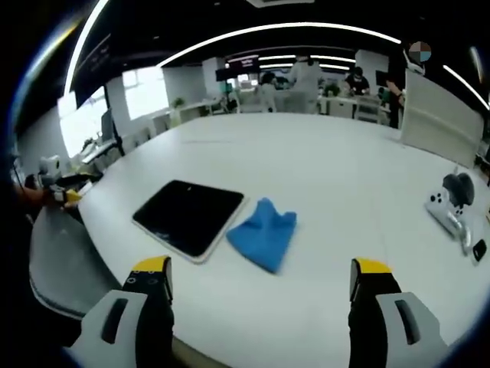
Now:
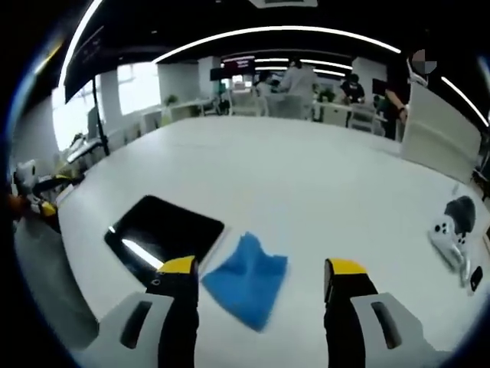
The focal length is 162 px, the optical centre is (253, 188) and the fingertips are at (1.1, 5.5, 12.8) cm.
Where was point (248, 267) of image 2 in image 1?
[264, 223]
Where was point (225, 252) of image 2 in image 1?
[245, 215]
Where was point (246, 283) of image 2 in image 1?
[263, 235]
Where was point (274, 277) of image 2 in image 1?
[286, 230]
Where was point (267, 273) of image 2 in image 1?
[280, 227]
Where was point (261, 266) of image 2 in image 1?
[275, 222]
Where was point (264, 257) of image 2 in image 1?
[277, 216]
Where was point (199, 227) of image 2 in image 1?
[222, 199]
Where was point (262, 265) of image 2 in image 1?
[275, 221]
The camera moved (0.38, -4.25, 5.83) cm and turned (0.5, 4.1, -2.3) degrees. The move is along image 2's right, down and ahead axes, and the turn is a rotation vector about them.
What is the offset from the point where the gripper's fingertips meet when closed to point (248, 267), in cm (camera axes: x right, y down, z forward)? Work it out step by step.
Match in image 1: (264, 223)
Lens distortion: too large to triangulate
Depth by eye ≈ 18.2 cm
Right of the camera ≈ -0.5 cm
Down from the camera ≈ 9.7 cm
Offset = (right, down, depth) − fingertips = (-0.5, 9.7, 18.2) − (1.1, 5.5, 12.8) = (-1.6, 4.2, 5.4) cm
If I closed now, would that point be between the fingertips? no
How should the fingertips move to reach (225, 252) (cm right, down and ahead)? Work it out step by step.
Match in image 1: (245, 215)
Lens distortion: too large to triangulate
Depth by eye ≈ 21.7 cm
Right of the camera ≈ -4.0 cm
Down from the camera ≈ 9.3 cm
Offset = (right, down, depth) − fingertips = (-4.0, 9.3, 21.7) − (1.1, 5.5, 12.8) = (-5.1, 3.8, 8.9) cm
If I closed now, would that point be between the fingertips? no
